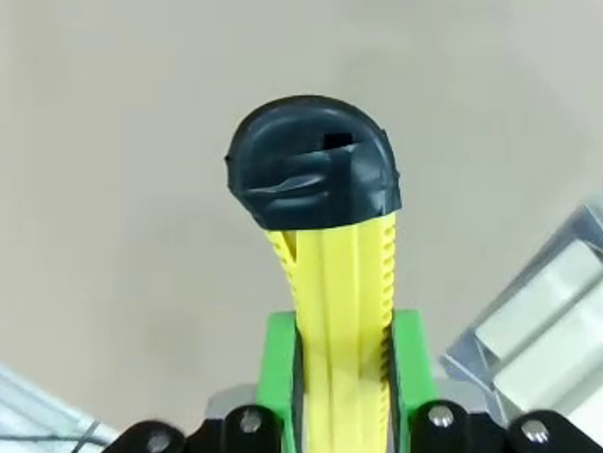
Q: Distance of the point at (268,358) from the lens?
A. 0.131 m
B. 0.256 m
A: A
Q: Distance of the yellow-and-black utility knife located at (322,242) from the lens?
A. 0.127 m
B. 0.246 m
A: A
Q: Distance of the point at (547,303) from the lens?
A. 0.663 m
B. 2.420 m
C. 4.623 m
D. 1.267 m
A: D
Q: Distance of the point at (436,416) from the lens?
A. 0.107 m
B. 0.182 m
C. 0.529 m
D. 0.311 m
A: A
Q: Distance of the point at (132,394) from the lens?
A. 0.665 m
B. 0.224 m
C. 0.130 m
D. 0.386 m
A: D
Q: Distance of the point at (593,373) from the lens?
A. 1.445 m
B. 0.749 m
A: B
